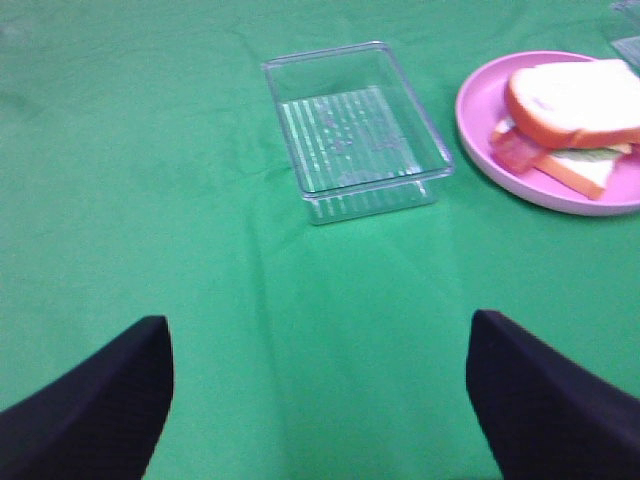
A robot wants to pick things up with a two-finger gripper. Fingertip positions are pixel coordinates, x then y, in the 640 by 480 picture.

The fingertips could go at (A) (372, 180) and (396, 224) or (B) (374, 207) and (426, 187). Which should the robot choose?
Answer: A

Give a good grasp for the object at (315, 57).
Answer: [[374, 105], [424, 99]]

